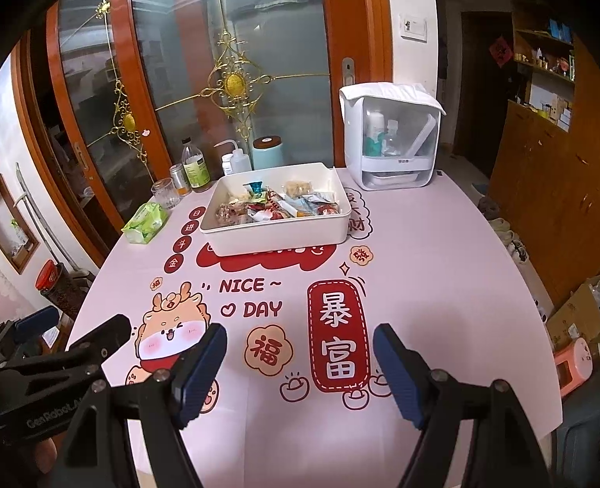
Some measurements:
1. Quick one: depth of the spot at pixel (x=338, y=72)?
58.7 cm.
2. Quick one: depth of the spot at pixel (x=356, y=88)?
49.9 cm.
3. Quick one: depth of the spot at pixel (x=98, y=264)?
112.5 cm.
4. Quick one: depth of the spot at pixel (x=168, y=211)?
71.6 cm.
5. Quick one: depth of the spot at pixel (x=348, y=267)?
47.2 cm.
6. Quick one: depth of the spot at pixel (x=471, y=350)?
30.5 cm.
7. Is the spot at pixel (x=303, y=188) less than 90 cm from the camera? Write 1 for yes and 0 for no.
1
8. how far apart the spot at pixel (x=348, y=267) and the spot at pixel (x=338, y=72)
58.6 cm.
